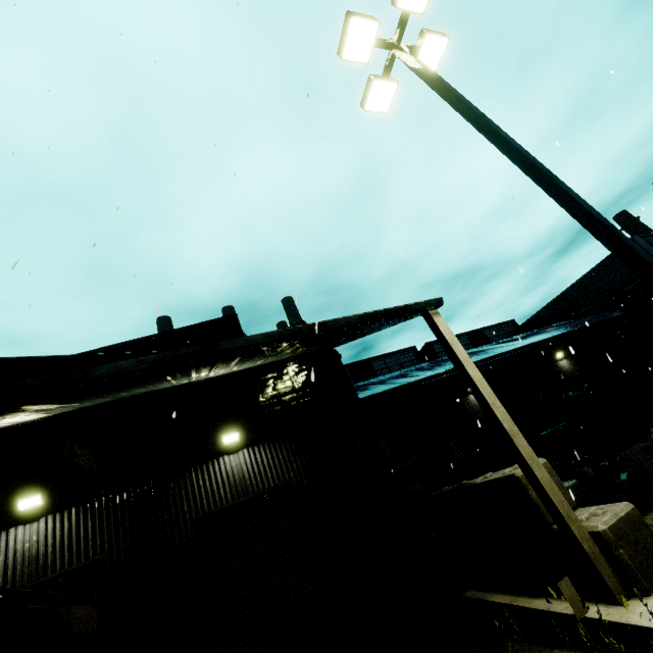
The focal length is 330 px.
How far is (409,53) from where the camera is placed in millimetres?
6367

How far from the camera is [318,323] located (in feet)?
20.1

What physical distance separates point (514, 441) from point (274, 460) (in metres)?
7.09

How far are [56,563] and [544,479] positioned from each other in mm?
10962

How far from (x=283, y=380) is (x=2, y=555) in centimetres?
820

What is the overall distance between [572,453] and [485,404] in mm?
12090

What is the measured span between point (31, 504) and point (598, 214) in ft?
43.0

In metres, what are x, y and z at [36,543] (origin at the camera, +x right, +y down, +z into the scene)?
(-7.11, 5.31, 8.00)

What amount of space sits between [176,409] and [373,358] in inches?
647

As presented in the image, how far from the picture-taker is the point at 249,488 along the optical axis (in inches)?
385

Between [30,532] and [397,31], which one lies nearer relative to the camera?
[397,31]

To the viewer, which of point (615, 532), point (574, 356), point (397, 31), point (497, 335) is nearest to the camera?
point (615, 532)

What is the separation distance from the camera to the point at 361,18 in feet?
19.9

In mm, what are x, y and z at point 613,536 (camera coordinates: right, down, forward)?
(4447, 3246, 5055)

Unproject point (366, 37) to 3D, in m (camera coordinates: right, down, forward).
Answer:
(0.78, -5.61, 6.34)

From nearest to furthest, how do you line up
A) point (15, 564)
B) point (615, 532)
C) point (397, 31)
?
1. point (615, 532)
2. point (397, 31)
3. point (15, 564)

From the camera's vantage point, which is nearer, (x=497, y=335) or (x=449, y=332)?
(x=449, y=332)

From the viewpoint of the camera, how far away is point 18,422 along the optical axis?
27.2ft

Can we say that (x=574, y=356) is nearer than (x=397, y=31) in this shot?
No

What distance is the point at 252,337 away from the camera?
5.62 m

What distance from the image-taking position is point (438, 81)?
19.2 feet

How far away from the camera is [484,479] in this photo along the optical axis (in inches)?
300

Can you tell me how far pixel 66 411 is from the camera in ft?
28.9
